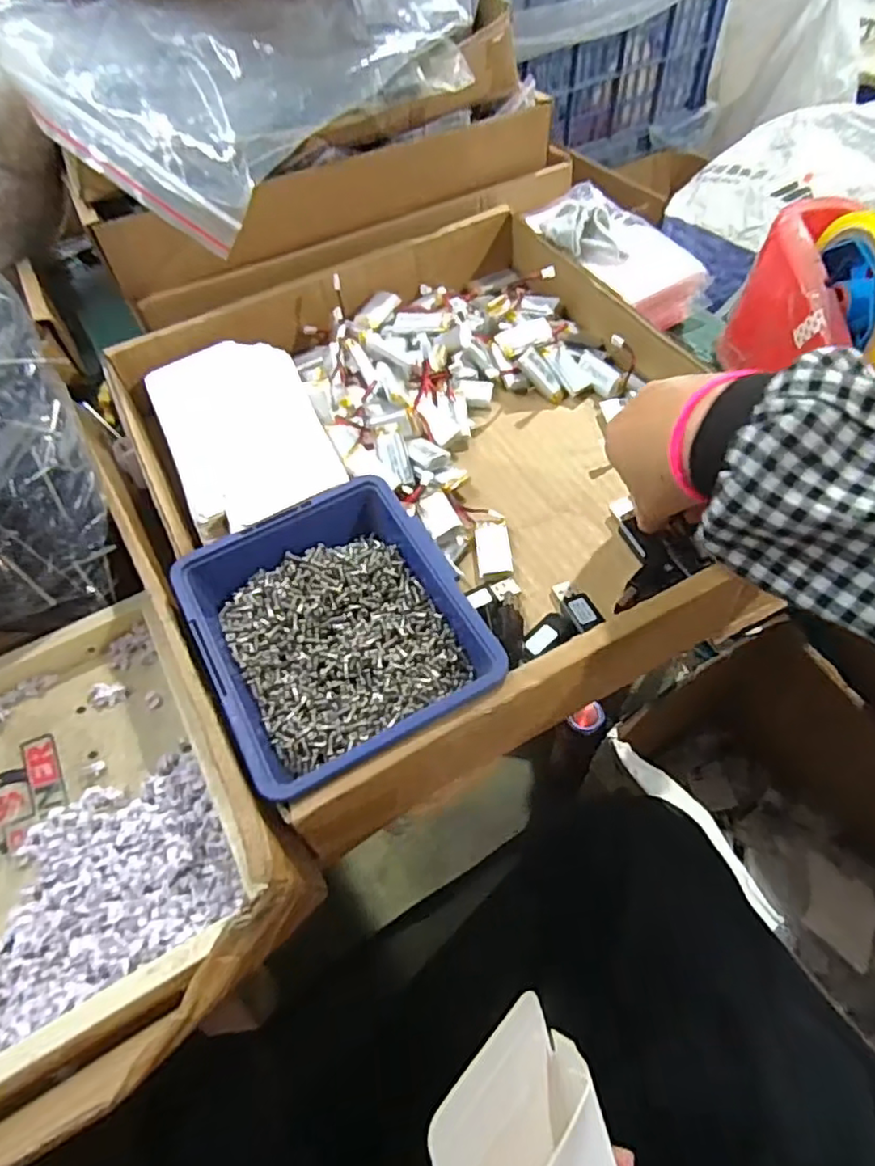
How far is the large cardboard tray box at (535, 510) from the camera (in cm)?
41.4
